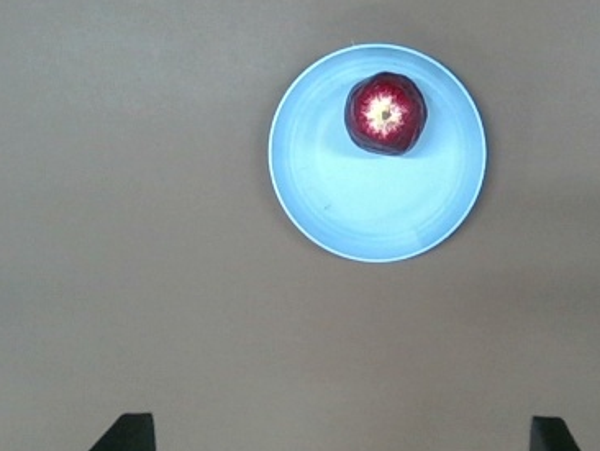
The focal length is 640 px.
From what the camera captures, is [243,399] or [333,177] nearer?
[333,177]

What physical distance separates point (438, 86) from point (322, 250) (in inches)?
7.57

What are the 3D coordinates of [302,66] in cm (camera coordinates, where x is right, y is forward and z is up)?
(0.3, 59.8, 14.9)

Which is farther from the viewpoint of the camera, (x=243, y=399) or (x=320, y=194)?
(x=243, y=399)

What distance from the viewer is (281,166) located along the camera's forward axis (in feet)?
1.97

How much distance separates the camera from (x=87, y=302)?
26.50 inches

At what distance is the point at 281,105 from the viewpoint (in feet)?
1.92

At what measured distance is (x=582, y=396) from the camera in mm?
609

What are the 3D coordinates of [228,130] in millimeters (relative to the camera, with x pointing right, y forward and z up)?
(-66, 620, 91)

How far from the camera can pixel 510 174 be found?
1.914 ft

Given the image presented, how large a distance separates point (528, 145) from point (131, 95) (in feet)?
1.25

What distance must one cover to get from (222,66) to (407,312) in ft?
0.97

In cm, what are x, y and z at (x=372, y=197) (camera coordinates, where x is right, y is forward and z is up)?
(7.0, 60.3, 2.7)

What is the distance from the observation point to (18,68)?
641 millimetres

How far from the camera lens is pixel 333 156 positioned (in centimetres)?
60.3

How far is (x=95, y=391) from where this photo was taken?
68.9 cm

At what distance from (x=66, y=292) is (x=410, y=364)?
13.95 inches

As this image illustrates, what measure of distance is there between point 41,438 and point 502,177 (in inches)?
21.57

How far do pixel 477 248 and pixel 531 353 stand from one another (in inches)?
4.74

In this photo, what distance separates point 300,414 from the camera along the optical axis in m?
0.66

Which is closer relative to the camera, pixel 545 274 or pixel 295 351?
pixel 545 274
